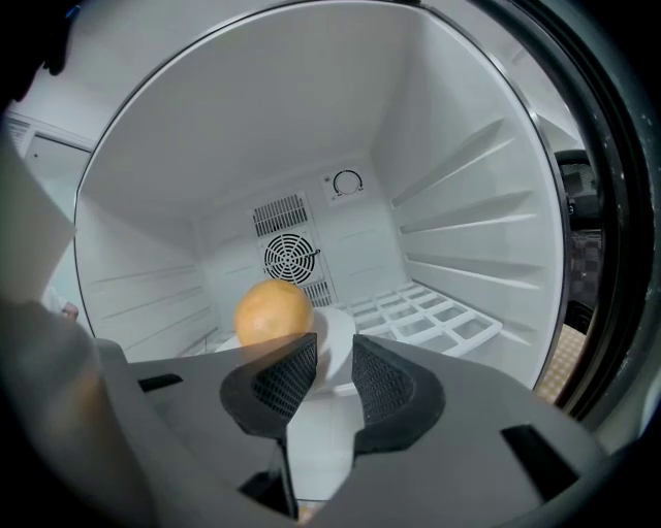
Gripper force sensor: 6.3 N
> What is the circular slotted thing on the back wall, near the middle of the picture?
It is a round vent grille with dark slots.
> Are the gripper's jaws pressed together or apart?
The gripper's jaws are apart, with a gap between them.
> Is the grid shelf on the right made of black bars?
No, the grid shelf on the right is white.
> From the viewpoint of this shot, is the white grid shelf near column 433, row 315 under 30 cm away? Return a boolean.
true
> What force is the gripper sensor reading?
The gripper force sensor reads 6.3 N.
